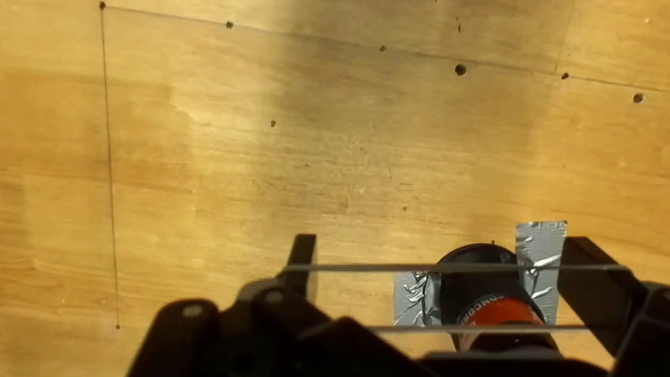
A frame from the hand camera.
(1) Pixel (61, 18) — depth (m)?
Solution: About 0.383 m
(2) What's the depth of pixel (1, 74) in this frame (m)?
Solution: About 0.400 m
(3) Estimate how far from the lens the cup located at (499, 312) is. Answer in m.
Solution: About 0.360 m
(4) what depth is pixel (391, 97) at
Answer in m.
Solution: About 0.397 m
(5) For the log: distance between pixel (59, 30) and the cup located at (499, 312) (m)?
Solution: About 0.425 m
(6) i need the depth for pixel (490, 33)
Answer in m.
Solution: About 0.377 m
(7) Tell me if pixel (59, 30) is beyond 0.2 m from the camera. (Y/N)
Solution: Y
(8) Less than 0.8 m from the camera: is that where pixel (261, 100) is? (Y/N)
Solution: Y
